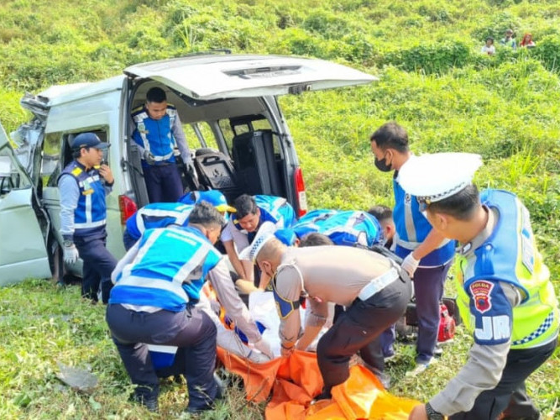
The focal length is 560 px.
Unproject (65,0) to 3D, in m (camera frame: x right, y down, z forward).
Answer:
(-7.73, -7.56, 20.15)

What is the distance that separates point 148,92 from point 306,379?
9.50ft

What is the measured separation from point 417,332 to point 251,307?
1204 millimetres

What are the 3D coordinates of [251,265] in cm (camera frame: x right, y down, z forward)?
(-23, 45, 455)

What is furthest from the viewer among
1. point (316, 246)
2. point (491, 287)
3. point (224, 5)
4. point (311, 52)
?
point (224, 5)

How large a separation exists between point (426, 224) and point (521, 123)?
5.90 m

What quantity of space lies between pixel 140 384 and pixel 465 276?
1.92m

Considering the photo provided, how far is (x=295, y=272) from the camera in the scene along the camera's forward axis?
288 centimetres

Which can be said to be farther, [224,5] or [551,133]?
[224,5]

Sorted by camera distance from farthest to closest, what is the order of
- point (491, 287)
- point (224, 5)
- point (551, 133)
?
point (224, 5)
point (551, 133)
point (491, 287)

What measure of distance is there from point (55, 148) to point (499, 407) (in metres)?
4.44

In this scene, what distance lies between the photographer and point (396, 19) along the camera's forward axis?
19325mm

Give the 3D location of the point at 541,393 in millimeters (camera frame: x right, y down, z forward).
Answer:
(1565, 1096, 3352)

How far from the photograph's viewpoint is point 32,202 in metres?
5.10

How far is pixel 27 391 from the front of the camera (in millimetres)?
3001

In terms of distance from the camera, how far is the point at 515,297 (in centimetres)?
206

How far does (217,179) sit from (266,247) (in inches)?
107

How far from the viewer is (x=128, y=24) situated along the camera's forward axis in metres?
17.7

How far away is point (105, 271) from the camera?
4666mm

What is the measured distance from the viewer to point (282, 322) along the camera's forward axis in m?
3.08

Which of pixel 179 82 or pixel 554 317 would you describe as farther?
pixel 179 82

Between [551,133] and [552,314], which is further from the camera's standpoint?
[551,133]

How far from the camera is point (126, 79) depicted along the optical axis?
172 inches
